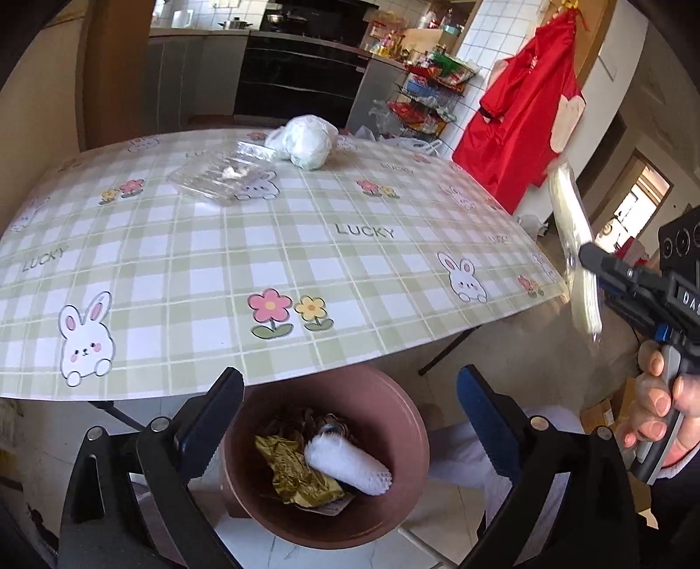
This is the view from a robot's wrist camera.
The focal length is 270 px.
Depth reading at the spot at (323, 289)? 28.1 centimetres.
Under 20 centimetres from the camera, the spot at (407, 416)? No.
Can you tell how far the spot at (390, 147) is from the camera? 67.9 centimetres.
Quick one: depth of the spot at (399, 498)? 27.1 centimetres.
Need to know the nearer one: the spot at (177, 131) or the spot at (528, 216). The spot at (528, 216).
Quick one: depth of the spot at (171, 104)? 100.4 centimetres.
I want to know how far the spot at (177, 131) is from the spot at (323, 289). 178.7 centimetres.
how far is it the spot at (407, 416) to the spot at (390, 147) 67.0 centimetres.
